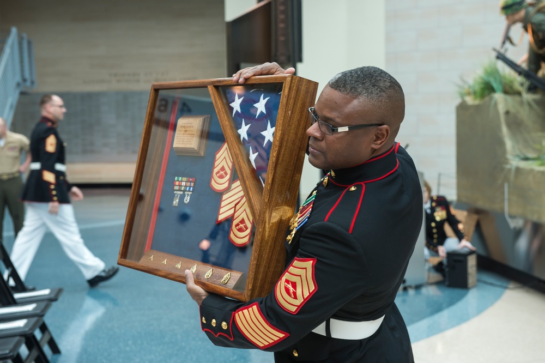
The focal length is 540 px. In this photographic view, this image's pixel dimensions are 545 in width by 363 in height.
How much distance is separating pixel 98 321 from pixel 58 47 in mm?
10767

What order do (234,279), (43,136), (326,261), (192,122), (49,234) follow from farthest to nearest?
(49,234), (43,136), (192,122), (234,279), (326,261)

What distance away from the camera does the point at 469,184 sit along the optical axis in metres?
5.73

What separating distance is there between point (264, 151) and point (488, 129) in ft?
14.8

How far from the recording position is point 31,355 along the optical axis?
2975 mm

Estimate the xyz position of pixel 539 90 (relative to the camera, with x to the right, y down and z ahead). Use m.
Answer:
(2.63, -0.90, 5.35)

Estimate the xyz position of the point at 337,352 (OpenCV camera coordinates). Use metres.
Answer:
(0.16, 0.43, 1.38)

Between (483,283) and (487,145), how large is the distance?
1375 mm

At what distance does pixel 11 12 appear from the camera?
1305 centimetres

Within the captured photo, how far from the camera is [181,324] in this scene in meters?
3.88

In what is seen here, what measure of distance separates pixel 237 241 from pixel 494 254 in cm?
440

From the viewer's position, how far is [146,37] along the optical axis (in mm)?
12914

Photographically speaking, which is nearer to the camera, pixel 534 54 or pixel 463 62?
pixel 534 54

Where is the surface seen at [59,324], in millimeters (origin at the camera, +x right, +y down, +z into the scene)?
(-1541, 1032, 3926)

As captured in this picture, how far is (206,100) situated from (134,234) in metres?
0.49

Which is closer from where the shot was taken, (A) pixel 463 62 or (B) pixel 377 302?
(B) pixel 377 302

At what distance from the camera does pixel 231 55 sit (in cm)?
447

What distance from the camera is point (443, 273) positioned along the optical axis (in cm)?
505

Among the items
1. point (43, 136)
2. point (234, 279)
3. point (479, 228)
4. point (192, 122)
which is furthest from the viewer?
point (479, 228)

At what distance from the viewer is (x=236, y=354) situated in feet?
11.0

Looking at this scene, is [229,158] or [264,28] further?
[264,28]

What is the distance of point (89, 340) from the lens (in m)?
3.62

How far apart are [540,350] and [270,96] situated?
2.90m
